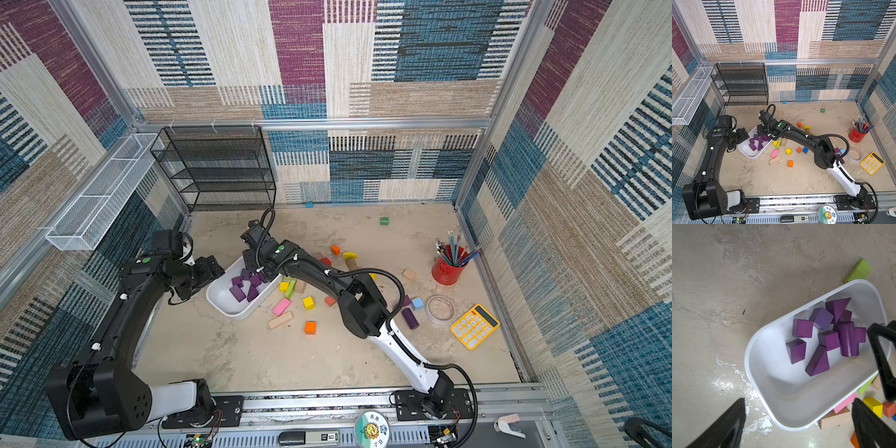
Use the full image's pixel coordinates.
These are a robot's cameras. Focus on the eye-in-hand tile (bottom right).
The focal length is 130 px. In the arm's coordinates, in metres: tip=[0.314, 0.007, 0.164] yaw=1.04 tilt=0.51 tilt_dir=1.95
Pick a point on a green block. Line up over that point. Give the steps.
Green block: at (858, 271)
Where the gripper would land: (773, 356)
Offset right in the picture ≈ 0.169 m
Offset up in the picture ≈ 0.156 m
Picture right, in the arm's axes = (cos(yaw), sin(yaw)) = (cos(1.04), sin(1.04)) = (0.506, 0.862)
Picture up, in the arm's axes = (-sin(yaw), cos(yaw)) = (-0.862, 0.506)
Move = offset right * picture right + offset up * picture up = 0.169 * (0.506, 0.862) + 0.156 * (-0.862, 0.506) = (-0.049, 0.225) m
New position = tip + move = (0.314, 0.007) + (-0.049, 0.225) = (0.265, 0.232) m
Length of the move = sqrt((-0.049)^2 + 0.225^2) = 0.230 m
Already lined up (within 0.02 m)? 0.230 >= 0.02, so no
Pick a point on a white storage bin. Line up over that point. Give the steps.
White storage bin: at (791, 398)
Where the gripper would land: (773, 356)
Offset right in the picture ≈ 0.031 m
Offset up in the picture ≈ -0.078 m
Picture right, in the arm's axes = (cos(yaw), sin(yaw)) = (cos(1.04), sin(1.04)) = (0.506, 0.862)
Picture up, in the arm's axes = (-sin(yaw), cos(yaw)) = (-0.862, 0.506)
Move = offset right * picture right + offset up * picture up = 0.031 * (0.506, 0.862) + (-0.078) * (-0.862, 0.506) = (0.083, -0.013) m
New position = tip + move = (0.314, 0.007) + (0.083, -0.013) = (0.397, -0.006) m
Length of the move = sqrt(0.083^2 + (-0.013)^2) = 0.084 m
Already lined up (within 0.02 m)? 0.084 >= 0.02, so no
